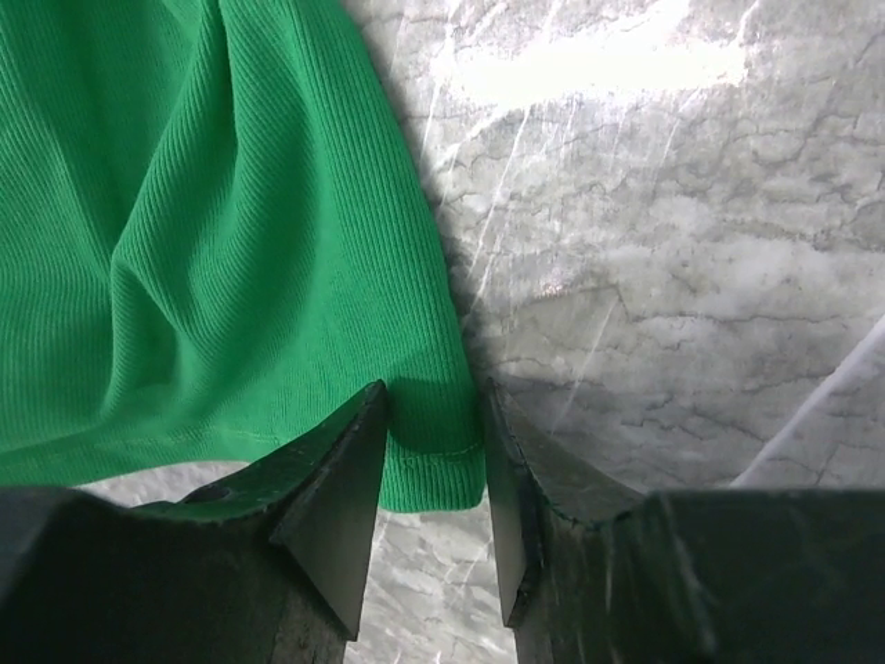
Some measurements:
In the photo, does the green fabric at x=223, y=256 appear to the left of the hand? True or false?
True.

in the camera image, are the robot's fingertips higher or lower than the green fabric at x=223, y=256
Lower.

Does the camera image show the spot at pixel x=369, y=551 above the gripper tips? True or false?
False.

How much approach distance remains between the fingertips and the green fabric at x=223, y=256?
3.9 cm.

